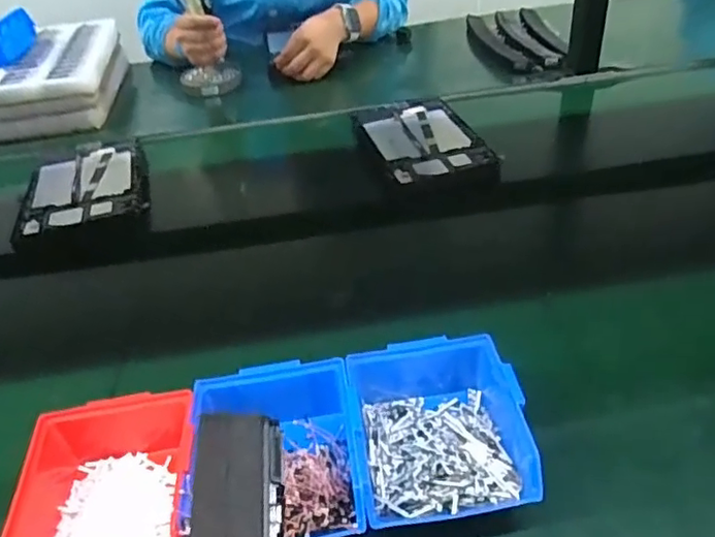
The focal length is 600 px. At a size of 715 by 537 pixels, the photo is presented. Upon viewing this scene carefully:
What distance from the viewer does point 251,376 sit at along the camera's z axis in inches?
19.12

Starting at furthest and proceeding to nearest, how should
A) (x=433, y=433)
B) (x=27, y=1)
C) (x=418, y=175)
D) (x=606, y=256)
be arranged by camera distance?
(x=27, y=1) > (x=606, y=256) > (x=418, y=175) > (x=433, y=433)

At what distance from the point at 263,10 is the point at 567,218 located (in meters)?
0.79

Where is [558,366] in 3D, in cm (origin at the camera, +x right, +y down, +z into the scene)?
(18.0, 8.7, 53.5)

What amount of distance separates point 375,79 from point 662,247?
0.66m

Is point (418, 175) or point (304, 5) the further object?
point (304, 5)

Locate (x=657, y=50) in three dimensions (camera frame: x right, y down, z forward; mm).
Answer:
(767, -557, 1529)

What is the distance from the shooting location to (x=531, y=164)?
113.2cm

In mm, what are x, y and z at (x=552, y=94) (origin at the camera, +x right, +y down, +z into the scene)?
(345, -307, 1062)

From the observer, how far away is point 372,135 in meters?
0.90

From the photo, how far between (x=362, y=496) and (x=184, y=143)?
79.5 centimetres

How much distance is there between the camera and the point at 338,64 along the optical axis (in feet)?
3.91

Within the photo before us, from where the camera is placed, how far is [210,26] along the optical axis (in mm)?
1050

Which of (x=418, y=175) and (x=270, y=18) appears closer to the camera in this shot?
(x=418, y=175)

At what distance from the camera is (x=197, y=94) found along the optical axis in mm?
1135

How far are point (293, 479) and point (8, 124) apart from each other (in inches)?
35.66

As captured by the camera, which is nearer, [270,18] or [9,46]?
[9,46]

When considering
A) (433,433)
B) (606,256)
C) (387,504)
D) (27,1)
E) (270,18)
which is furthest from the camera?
(27,1)

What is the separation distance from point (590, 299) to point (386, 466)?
0.24 meters

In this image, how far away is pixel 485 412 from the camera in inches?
19.89

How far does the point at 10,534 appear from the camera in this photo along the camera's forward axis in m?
0.40

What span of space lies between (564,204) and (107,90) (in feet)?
2.81

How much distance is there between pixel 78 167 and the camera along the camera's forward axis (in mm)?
913
